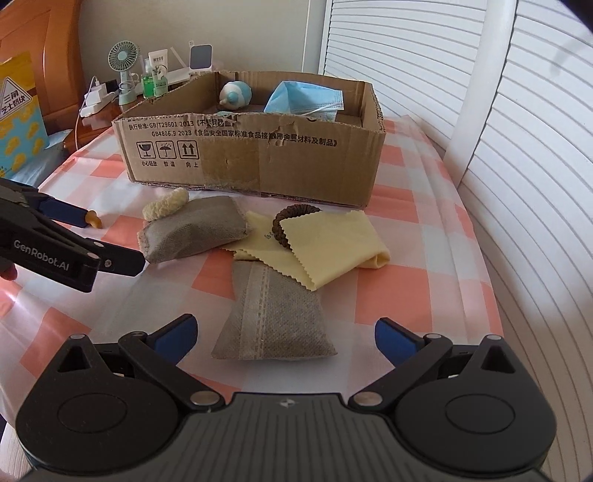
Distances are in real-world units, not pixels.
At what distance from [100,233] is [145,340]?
179mm

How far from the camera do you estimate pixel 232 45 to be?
768 millimetres

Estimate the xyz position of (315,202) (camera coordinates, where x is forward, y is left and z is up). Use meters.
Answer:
(0.247, -0.026, 0.047)

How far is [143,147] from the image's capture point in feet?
0.739

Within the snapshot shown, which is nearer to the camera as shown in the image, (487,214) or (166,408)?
(166,408)

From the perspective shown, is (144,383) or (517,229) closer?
(144,383)

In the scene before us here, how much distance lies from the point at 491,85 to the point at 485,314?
0.955 ft

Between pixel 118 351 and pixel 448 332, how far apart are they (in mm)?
188

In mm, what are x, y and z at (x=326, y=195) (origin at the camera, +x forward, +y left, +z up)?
(235, -34, 51)

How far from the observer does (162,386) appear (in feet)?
0.194

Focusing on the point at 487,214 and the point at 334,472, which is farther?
the point at 487,214

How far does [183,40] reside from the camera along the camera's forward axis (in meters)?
0.704

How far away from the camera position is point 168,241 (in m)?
0.184

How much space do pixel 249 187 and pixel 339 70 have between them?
746mm

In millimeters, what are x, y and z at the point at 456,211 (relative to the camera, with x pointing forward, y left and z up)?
(253, -182, 46)

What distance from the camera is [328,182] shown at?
224mm

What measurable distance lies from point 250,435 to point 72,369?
0.063 m

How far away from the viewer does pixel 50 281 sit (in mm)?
172

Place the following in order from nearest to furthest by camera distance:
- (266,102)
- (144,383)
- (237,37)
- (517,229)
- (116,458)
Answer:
(116,458) < (144,383) < (517,229) < (266,102) < (237,37)

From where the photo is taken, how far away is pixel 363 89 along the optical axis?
359 millimetres

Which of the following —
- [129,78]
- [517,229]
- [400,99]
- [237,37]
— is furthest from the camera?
[237,37]

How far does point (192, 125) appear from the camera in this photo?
0.204 m

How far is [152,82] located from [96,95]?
0.606 ft
